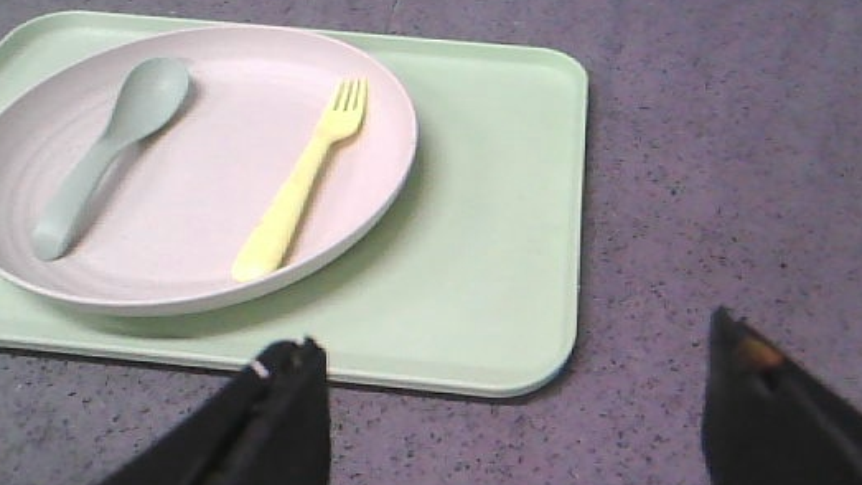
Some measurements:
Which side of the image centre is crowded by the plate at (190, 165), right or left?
Left.
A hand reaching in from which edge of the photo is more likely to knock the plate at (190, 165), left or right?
Left.
